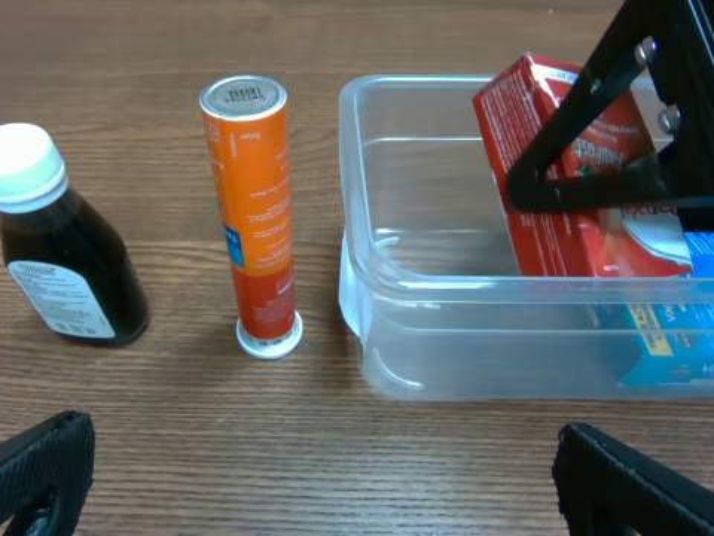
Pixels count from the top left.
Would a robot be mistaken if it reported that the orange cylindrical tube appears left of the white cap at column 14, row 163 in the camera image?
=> yes
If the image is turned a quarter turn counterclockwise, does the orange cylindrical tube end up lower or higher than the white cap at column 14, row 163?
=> higher
